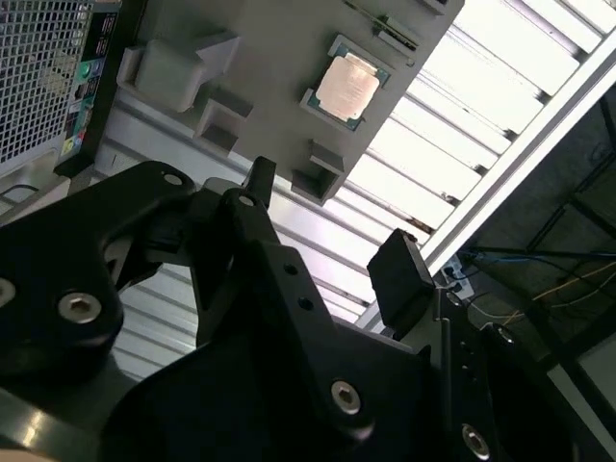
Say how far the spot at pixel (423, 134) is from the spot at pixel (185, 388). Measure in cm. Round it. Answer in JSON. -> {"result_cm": 34}
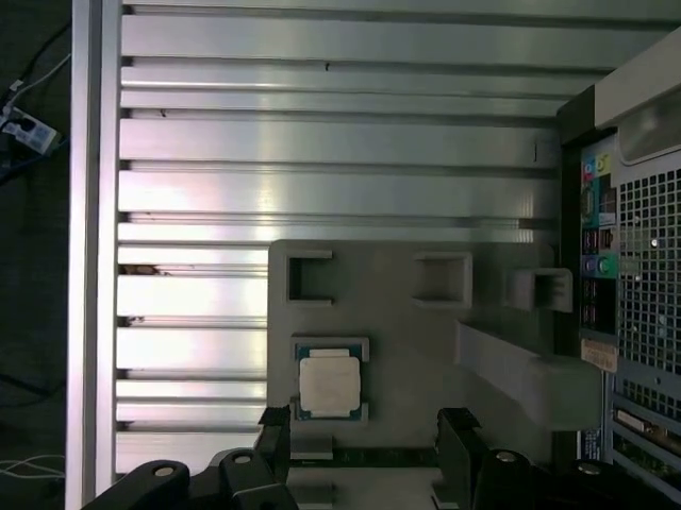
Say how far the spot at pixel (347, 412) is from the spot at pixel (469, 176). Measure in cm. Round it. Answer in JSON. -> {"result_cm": 20}
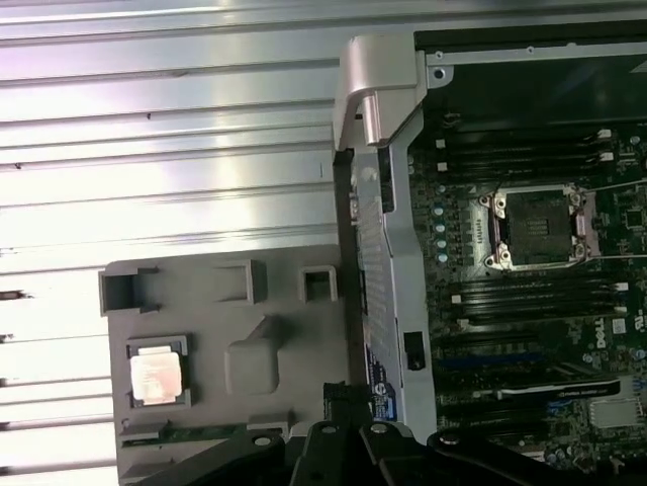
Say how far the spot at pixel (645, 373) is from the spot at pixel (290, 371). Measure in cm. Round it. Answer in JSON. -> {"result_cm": 32}
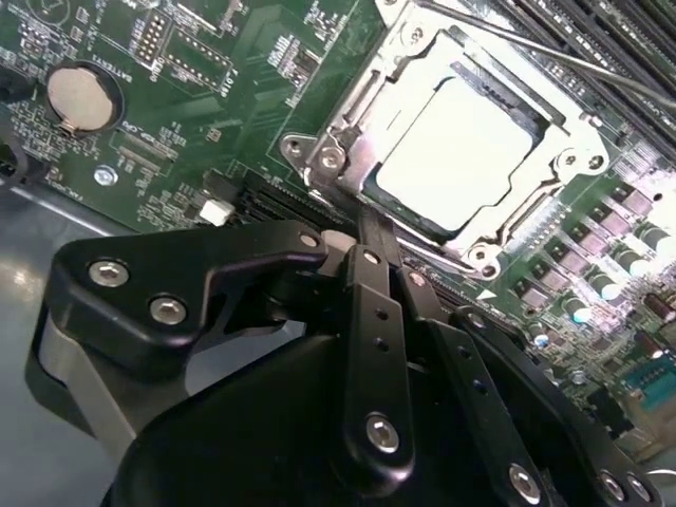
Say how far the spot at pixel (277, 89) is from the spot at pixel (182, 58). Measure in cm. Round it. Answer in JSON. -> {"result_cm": 3}
